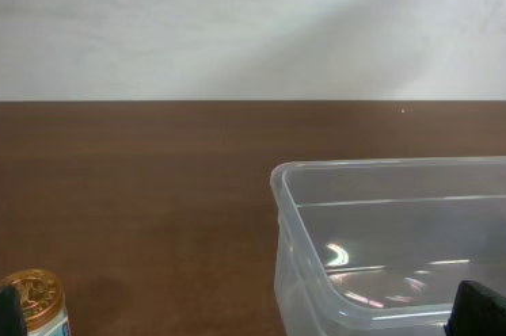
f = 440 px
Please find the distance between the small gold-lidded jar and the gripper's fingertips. about 7.7 in
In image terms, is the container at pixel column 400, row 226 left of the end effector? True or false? false
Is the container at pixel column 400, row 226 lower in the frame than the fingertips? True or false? false
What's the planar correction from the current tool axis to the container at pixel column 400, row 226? right 4.8 in, then down 5.0 in
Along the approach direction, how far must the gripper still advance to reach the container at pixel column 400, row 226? about 8.0 in
